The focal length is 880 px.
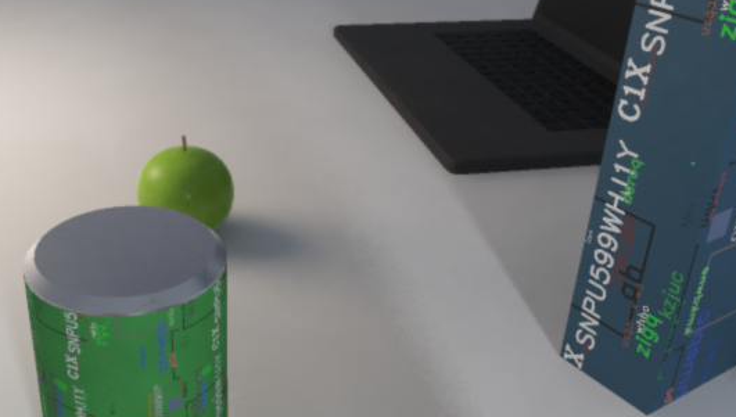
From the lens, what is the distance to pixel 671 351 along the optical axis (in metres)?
0.412

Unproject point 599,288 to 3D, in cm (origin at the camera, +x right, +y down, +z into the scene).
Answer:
(11.0, 3.8, 43.0)

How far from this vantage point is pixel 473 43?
0.897m

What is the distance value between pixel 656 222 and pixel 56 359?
258mm

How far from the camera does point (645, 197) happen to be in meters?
0.397

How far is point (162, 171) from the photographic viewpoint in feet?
1.671

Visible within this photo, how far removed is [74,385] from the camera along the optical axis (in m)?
0.302

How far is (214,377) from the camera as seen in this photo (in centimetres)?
32.6

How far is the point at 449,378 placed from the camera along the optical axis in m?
0.439

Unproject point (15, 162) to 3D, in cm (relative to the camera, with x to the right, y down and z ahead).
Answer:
(-25.6, -3.3, 61.7)

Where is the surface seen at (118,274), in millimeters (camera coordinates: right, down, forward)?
(-87, 23, 299)

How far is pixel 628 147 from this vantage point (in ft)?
1.302

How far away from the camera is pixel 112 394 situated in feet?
0.988
